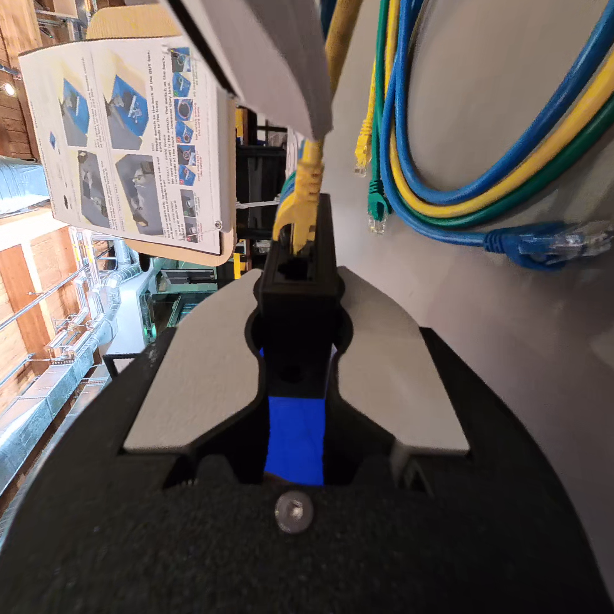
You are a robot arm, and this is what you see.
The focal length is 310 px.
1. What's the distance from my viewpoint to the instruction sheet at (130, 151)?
467 millimetres
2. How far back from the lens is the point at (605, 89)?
88 millimetres
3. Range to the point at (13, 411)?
3125 millimetres
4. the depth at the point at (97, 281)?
4742 millimetres
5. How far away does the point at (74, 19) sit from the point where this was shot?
3802 millimetres
